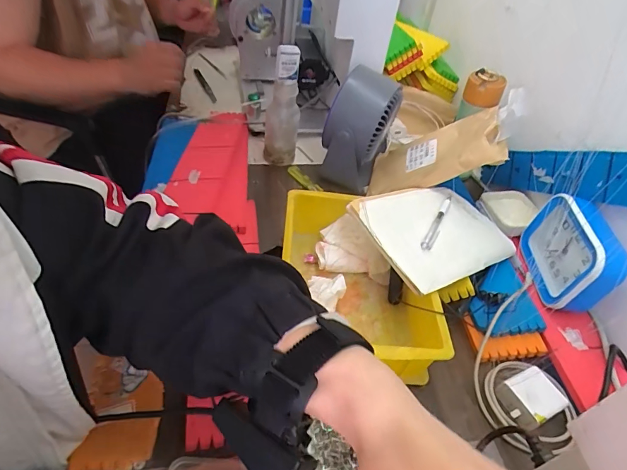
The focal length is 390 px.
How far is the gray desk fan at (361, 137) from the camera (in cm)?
65.7
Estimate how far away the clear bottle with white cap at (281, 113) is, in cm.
66.2
